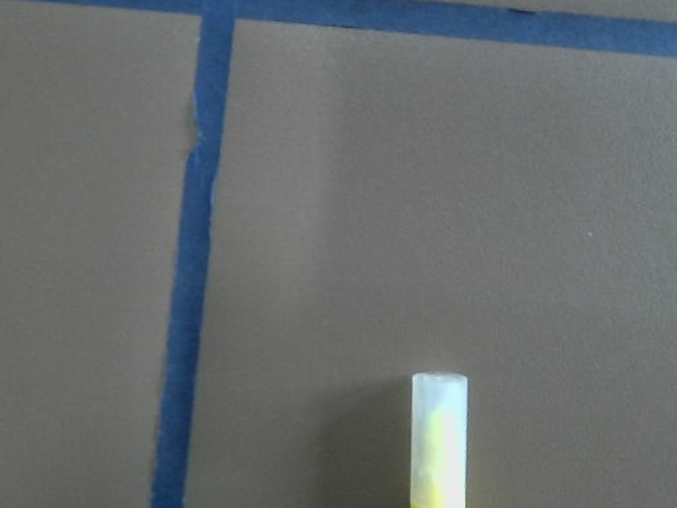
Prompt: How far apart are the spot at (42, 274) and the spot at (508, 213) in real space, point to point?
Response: 0.141 meters.

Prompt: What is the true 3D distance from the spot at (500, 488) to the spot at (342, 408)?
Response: 0.052 meters.

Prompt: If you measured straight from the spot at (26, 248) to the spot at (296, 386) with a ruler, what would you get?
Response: 0.091 meters.

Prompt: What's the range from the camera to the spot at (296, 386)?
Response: 0.185 meters.

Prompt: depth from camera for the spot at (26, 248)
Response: 0.189 meters.

